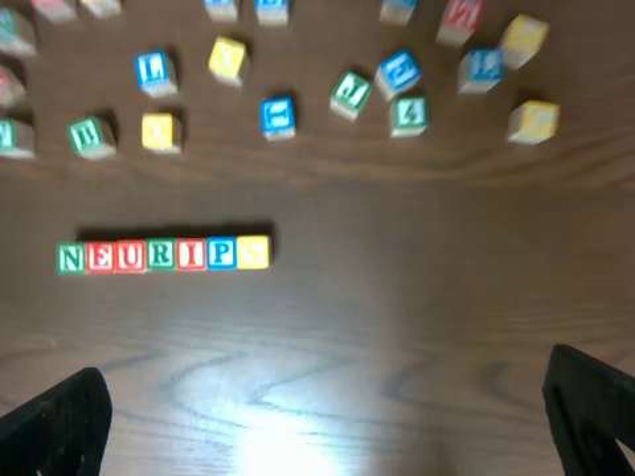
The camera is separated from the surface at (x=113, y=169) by 449 mm.
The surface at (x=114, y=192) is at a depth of 449 mm.
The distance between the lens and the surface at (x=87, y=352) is 450 mm.
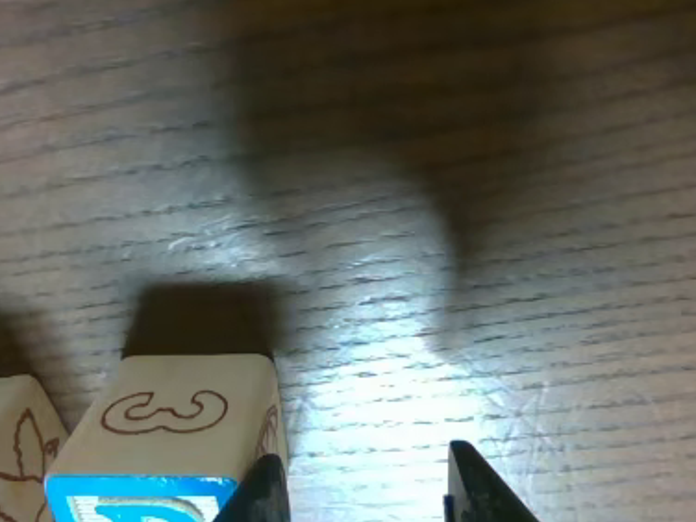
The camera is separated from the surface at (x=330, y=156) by 94 mm.
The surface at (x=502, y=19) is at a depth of 85 mm.
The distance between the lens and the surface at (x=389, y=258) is 101 mm.
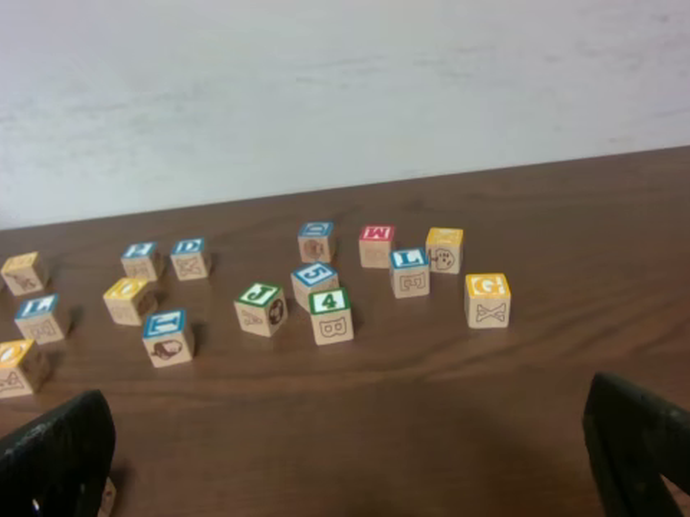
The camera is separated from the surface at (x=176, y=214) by 605 mm.
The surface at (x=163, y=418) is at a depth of 316 mm.
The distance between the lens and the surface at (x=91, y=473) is 84 mm.
